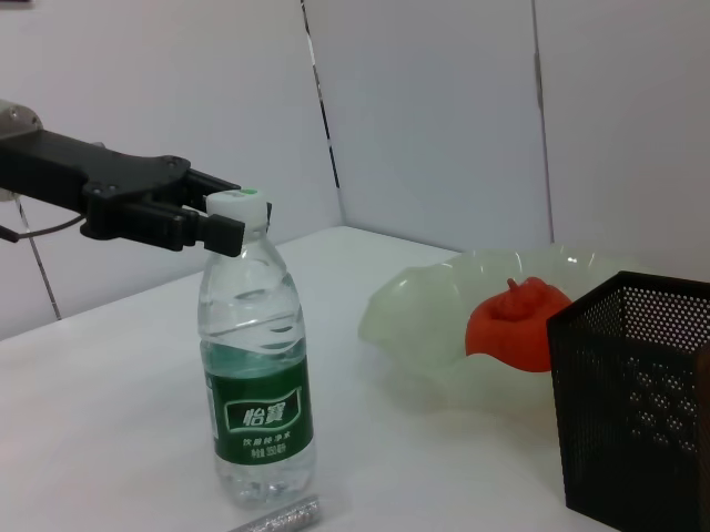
Along the viewing direction, how far away is the bottle located at column 256, row 376? Report lengths in centimetres.
36.2 cm
Depth reading at the spot at column 134, row 70? Report lengths in centimetres.
80.7 cm
the camera and the spot at column 294, row 195 more than 50 cm apart? (Y/N)
Y
In this picture, how far from the camera is the spot at column 616, row 82? Report lengths in centimetres.
53.7 cm
How far into the scene is the spot at column 333, row 156, counting from the camera? Report lengths in centimetres.
97.0 cm
From this vantage point, how far off is the spot at column 244, row 147? Report lengths in centimetres.
90.1 cm
